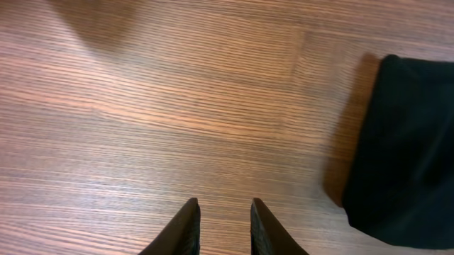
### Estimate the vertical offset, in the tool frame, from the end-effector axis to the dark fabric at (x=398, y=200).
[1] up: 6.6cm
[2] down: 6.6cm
2

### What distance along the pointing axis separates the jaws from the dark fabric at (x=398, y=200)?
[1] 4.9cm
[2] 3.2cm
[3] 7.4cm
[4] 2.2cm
3

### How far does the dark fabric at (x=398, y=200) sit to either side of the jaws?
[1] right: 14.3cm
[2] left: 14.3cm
1

